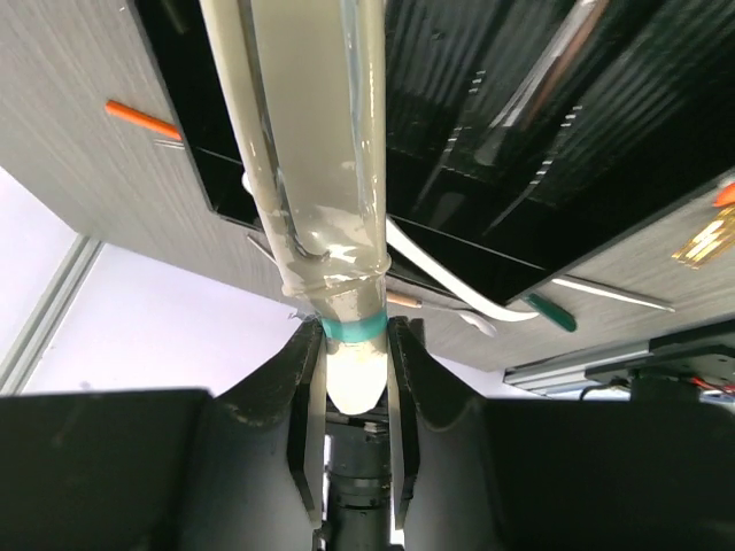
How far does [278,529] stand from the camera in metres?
0.07

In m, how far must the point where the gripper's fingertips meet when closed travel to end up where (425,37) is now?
0.12

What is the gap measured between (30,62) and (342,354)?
12.74 inches

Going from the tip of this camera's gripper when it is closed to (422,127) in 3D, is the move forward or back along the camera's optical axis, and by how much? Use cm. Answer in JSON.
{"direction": "forward", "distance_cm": 8.6}

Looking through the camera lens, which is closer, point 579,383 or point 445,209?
point 445,209

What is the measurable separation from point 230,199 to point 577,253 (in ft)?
0.71

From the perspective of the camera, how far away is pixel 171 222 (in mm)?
510

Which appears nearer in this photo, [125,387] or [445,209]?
[445,209]

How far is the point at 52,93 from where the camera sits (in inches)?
13.04

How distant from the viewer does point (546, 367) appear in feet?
1.99

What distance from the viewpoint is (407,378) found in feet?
0.32

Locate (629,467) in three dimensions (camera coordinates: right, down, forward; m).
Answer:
(0.018, 0.014, 0.031)

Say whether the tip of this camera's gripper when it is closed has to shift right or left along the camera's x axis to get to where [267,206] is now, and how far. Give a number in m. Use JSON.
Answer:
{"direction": "left", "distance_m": 0.020}

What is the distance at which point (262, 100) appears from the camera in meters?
0.08

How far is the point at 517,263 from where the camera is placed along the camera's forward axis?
0.29 meters

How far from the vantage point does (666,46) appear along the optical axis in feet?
0.51

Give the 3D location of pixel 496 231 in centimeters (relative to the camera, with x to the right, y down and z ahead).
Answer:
(7.2, -2.5, 25.2)

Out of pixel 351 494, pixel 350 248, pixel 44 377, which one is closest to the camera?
pixel 350 248

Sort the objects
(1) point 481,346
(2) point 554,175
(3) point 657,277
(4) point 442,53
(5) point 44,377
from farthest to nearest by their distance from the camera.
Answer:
(5) point 44,377
(1) point 481,346
(3) point 657,277
(2) point 554,175
(4) point 442,53

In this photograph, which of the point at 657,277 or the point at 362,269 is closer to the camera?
the point at 362,269

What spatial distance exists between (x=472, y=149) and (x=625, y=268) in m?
0.16

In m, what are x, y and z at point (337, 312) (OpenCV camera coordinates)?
(-0.009, 0.010, 0.123)

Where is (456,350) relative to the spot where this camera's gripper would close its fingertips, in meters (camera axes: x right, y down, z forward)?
(0.130, 0.092, 0.506)

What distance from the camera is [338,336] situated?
0.427ft

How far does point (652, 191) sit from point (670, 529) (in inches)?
7.51

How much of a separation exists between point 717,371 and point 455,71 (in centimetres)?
40.1

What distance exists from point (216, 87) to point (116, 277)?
0.58 metres
